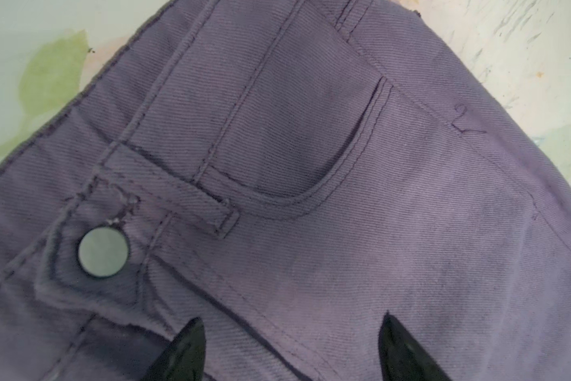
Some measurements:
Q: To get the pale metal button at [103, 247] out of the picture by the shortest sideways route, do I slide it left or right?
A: Left
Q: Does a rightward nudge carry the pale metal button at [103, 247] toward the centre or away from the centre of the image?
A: Toward the centre
